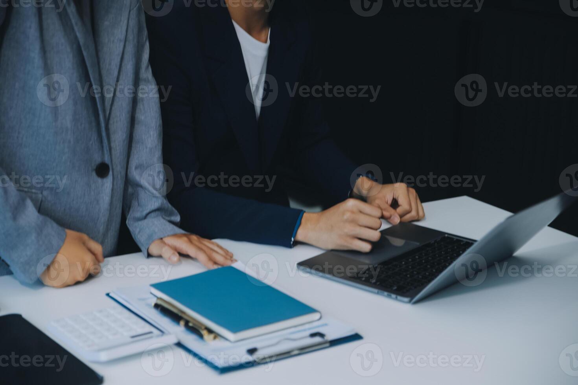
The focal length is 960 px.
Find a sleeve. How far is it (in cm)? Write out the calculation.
Position in the image: (147, 159)
Endpoints: (138, 7), (147, 254)
Size in the image = √((147 - 138)² + (254 - 7)²) = 247 px
Real size ≈ 43.7 cm
Distance = focal length · real size / size in the image = 960 · 43.7 / 247 = 169.8 cm
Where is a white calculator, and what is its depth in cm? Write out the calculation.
Position in the image: (108, 334)
Endpoints: (49, 329), (176, 339)
Size in the image = √((176 - 49)² + (339 - 329)²) = 127 px
Real size ≈ 16.1 cm
Distance = focal length · real size / size in the image = 960 · 16.1 / 127 = 121.7 cm
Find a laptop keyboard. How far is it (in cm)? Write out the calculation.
Position in the image: (414, 265)
Endpoints: (352, 278), (472, 242)
Size in the image = √((472 - 352)² + (278 - 242)²) = 125 px
Real size ≈ 19.5 cm
Distance = focal length · real size / size in the image = 960 · 19.5 / 125 = 149.8 cm
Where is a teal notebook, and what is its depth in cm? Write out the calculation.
Position in the image: (234, 303)
Endpoints: (151, 286), (317, 319)
Size in the image = √((317 - 151)² + (319 - 286)²) = 169 px
Real size ≈ 22.7 cm
Distance = focal length · real size / size in the image = 960 · 22.7 / 169 = 128.9 cm
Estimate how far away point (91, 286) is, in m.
1.41
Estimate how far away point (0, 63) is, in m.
1.51
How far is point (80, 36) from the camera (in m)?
1.54
